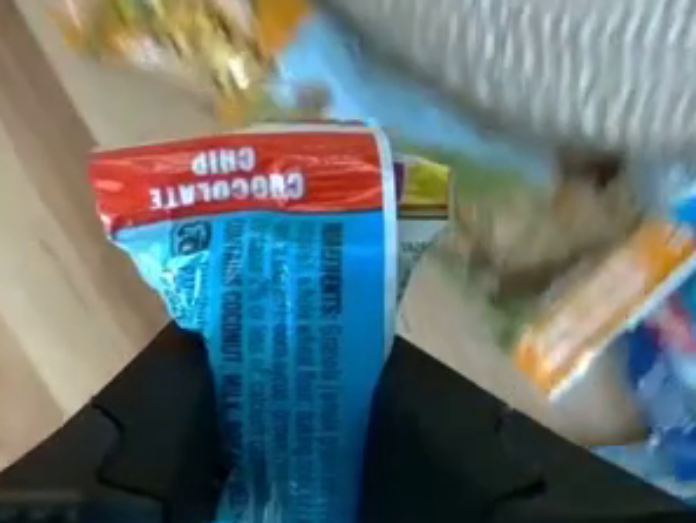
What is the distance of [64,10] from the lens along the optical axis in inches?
6.06

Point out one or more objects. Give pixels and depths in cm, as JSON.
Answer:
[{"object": "light blue bar", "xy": [270, 280], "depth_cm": 8.4}]

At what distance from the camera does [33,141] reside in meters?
0.164

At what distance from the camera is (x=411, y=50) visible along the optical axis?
6.07 inches

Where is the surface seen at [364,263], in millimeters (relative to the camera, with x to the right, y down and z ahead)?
(1, 0, 84)

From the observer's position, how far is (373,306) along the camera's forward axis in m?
0.085

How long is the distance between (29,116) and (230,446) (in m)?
0.111

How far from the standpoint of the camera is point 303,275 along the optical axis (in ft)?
0.275

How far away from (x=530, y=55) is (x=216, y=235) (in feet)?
0.311

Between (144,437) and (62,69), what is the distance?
11.9 centimetres

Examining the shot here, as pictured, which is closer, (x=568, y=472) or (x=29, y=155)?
(x=568, y=472)

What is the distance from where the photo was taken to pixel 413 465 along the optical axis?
2.96 inches

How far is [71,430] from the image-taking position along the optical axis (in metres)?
0.066

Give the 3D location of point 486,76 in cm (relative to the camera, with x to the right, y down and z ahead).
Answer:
(2.7, -3.7, 15.6)

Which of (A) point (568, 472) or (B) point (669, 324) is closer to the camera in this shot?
(A) point (568, 472)

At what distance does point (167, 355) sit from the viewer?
8.5cm

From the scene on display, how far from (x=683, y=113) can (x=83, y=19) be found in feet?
0.401

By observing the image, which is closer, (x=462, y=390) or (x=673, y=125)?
(x=462, y=390)
